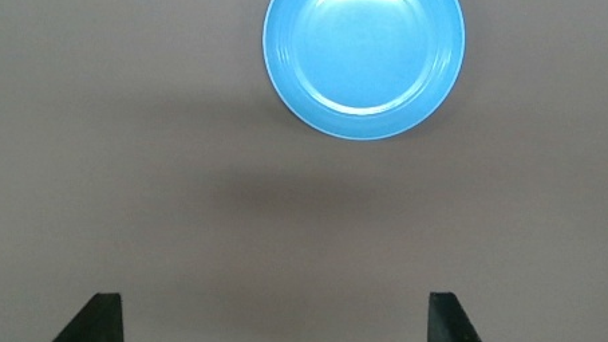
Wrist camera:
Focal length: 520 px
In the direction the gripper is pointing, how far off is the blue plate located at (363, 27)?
37cm

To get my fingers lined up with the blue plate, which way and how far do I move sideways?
6cm to the right

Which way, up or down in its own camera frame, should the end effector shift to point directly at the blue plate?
up

